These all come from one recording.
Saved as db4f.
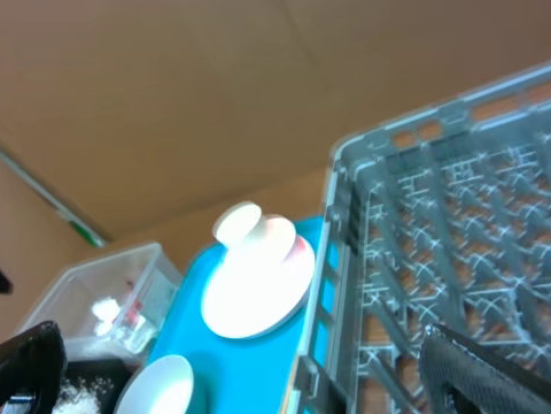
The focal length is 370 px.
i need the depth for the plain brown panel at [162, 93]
The camera is separated from the plain brown panel at [162, 93] by 67.7 cm.

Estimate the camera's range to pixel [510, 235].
The estimated depth of pixel [510, 235] from the camera is 36.3 cm.

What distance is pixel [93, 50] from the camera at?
As far as I can tell, pixel [93, 50] is 64.2 cm from the camera.

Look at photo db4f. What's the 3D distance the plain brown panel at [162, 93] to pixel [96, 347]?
From the plain brown panel at [162, 93] to pixel [96, 347] it is 45.2 cm.

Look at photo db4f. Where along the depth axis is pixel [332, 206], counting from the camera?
The distance between the lens and pixel [332, 206] is 44.4 cm.

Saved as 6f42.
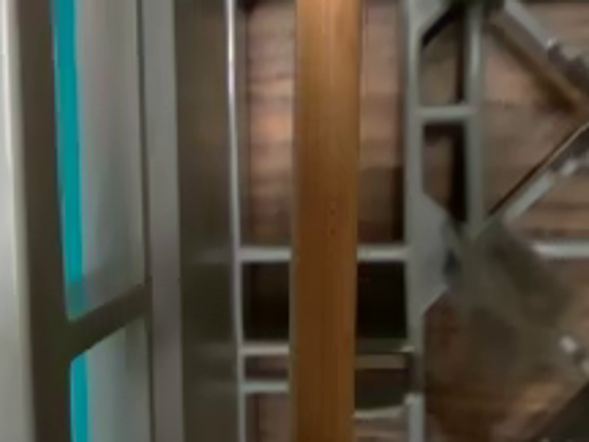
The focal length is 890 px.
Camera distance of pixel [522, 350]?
In this image, the depth of pixel [522, 350] is roughly 18.0 cm.

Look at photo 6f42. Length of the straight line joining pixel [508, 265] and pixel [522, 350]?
In the real scene, pixel [508, 265] and pixel [522, 350] are separated by 2.0 cm, point to point.

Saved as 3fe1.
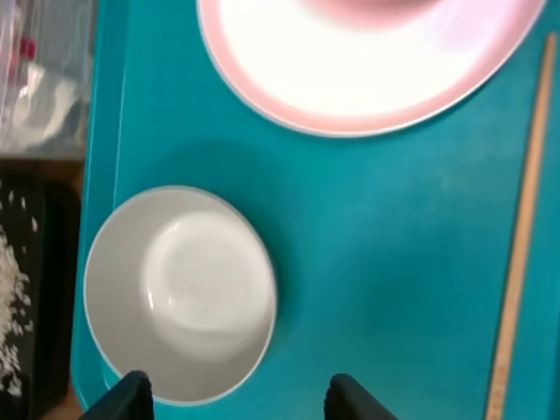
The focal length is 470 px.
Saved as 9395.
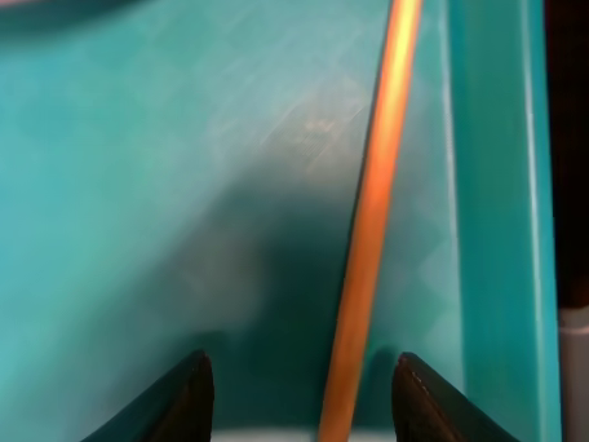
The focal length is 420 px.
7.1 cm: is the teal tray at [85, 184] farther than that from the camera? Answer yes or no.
Yes

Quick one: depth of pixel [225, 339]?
The camera sees pixel [225, 339] at a depth of 10.5 cm.

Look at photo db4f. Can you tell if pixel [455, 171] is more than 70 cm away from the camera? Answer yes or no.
No

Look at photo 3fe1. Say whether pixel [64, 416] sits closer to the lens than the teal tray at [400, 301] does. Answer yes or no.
No

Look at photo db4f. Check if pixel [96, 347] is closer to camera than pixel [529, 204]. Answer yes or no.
No

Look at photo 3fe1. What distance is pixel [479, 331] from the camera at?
The camera is separated from pixel [479, 331] by 25.8 cm.

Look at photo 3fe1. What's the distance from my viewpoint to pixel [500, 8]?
The estimated depth of pixel [500, 8] from the camera is 25.3 cm.

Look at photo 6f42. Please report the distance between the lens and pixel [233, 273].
Measured from the camera, pixel [233, 273] is 17.4 cm away.

